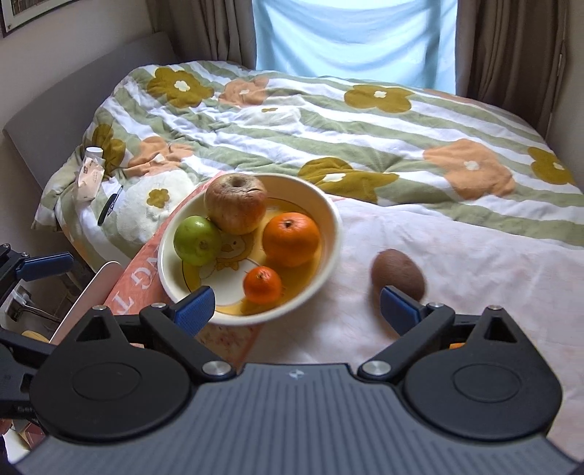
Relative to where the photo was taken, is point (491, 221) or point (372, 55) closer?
point (491, 221)

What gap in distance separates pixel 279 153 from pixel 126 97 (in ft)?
2.53

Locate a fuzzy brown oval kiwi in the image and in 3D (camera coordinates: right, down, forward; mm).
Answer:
(398,273), at (93, 43, 232)

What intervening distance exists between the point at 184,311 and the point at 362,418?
7.7 cm

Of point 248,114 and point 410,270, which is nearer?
point 410,270

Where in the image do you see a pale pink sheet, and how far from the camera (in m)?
(456, 263), 0.259 m

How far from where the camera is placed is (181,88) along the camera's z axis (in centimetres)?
102.8

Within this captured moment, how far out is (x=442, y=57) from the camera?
3.489ft

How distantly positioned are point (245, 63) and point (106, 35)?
85.8cm

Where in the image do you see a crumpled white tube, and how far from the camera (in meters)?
(89,171), 0.728 meters

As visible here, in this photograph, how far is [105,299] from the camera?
0.865 feet

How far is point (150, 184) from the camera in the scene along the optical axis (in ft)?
2.29

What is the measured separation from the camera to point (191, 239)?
10.33 inches

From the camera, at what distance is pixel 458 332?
78mm

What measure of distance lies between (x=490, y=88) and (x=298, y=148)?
105.5 centimetres

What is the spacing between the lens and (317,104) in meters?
0.92

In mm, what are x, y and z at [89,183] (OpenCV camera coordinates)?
(-690, -142, 715)

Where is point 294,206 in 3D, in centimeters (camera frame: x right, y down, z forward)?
(0.0, -2.4, 33.3)

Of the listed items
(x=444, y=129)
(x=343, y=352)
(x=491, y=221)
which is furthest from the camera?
(x=444, y=129)

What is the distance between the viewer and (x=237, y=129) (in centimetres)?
89.6
